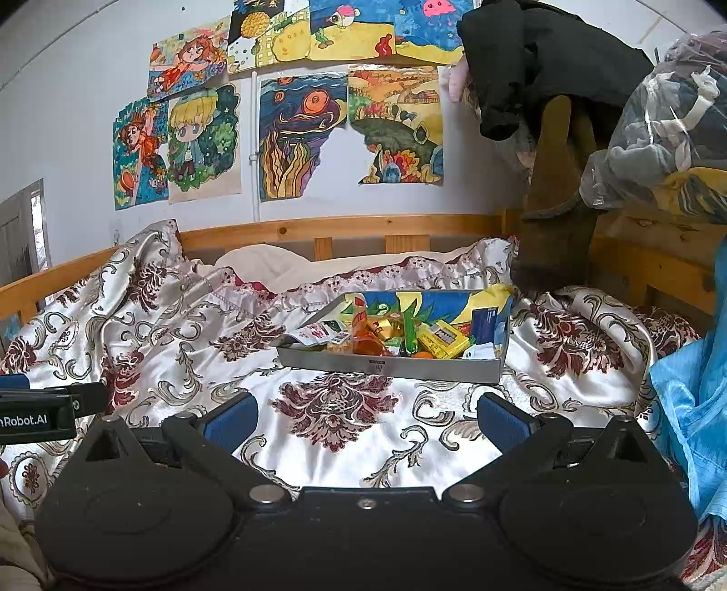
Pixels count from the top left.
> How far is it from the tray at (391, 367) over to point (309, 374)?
Approximately 12.9 cm.
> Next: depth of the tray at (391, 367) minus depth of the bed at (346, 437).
The tray at (391, 367) sits 9.3 cm further back.
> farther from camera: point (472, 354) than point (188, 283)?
nope
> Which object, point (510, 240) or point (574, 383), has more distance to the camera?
Point (510, 240) lies farther out.
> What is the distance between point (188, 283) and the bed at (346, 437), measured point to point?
roughly 58.6 cm
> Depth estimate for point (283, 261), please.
Somewhere near 87.1 cm.
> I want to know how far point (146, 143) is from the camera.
It's about 83.9 cm away.
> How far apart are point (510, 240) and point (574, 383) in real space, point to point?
approx 42.7 cm
